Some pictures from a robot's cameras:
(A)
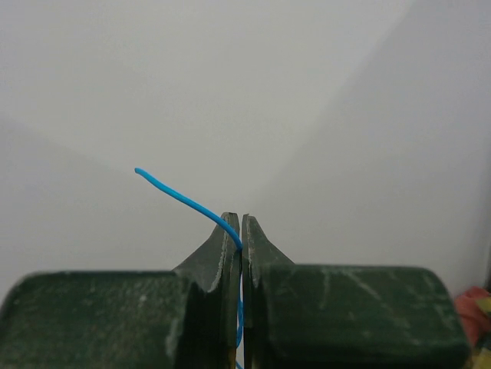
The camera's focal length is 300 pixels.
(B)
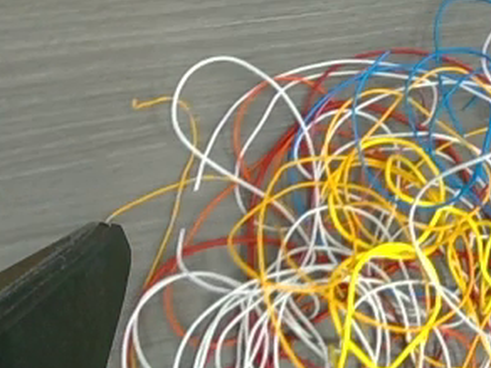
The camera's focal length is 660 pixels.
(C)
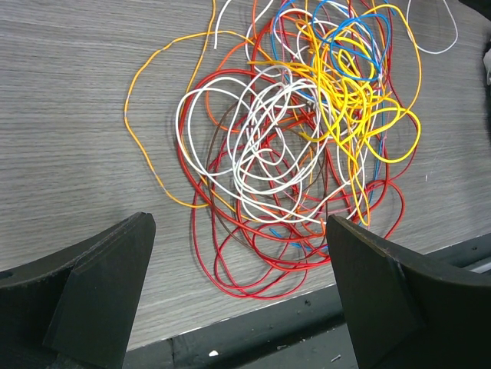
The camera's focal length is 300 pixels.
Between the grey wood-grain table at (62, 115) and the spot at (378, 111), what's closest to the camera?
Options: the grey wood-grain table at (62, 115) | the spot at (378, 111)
the grey wood-grain table at (62, 115)

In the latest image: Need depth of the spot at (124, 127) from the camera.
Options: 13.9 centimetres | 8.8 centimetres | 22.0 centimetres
22.0 centimetres

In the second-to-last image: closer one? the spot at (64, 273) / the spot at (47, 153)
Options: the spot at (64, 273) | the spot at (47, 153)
the spot at (64, 273)

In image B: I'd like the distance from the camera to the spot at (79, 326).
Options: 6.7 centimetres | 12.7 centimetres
12.7 centimetres

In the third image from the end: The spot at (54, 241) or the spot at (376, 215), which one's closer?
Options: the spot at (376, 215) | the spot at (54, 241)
the spot at (54, 241)

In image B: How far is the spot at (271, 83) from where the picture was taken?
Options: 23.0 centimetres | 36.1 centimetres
36.1 centimetres

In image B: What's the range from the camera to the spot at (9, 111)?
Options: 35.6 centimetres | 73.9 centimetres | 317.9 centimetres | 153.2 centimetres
35.6 centimetres

